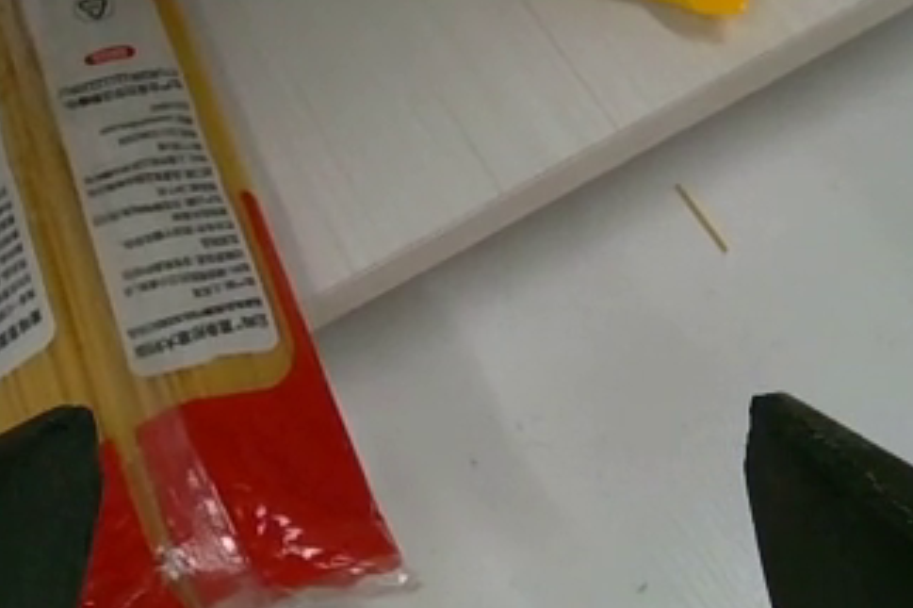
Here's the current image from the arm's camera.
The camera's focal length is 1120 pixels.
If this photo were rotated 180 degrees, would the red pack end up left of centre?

no

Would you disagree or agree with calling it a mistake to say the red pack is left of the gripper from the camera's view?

disagree

